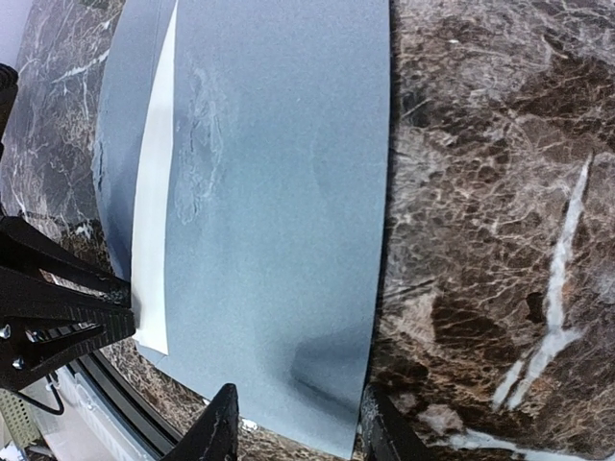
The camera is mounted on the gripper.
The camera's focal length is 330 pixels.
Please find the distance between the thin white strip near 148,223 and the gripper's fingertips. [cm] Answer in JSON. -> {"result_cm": 9.8}
